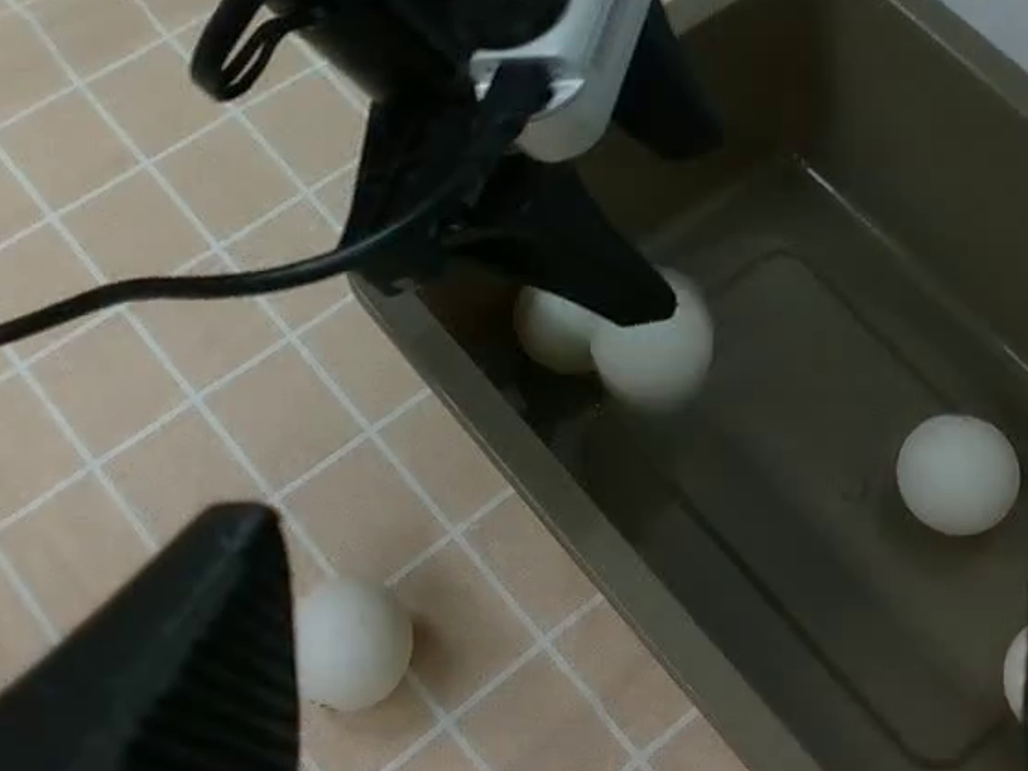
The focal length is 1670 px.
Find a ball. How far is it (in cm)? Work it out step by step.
Location: (956, 463)
Edge pixels: (901, 446), (1012, 501)
Apparent span = √((1012 - 901)² + (501 - 446)²) = 124 px
Real span ≈ 4.0 cm
Distance from the camera = focal length · real span / apparent span = 1670 · 4.0 / 124 = 53.9 cm
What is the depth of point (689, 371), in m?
0.578
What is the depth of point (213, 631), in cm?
9.7
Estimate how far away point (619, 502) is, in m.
0.572
